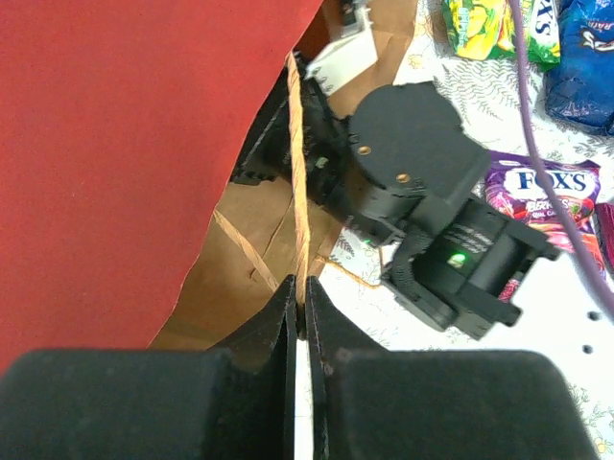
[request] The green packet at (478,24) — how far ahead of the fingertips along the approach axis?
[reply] ~0.352m
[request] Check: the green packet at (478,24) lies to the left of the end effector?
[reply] No
